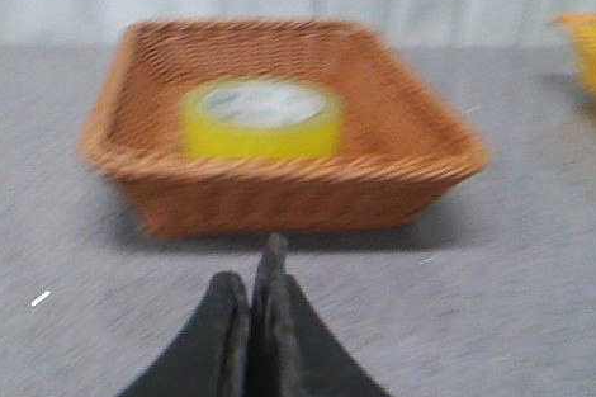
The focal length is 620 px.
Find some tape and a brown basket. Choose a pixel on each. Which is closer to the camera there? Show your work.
Tape: pixel (265, 127), depth ≈ 38.8 cm
Brown basket: pixel (408, 150), depth ≈ 44.7 cm
Comparison: 38.8 < 44.7
Closer to the camera: tape
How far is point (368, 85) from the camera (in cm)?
54.9
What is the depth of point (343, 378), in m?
0.076
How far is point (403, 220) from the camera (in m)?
0.397
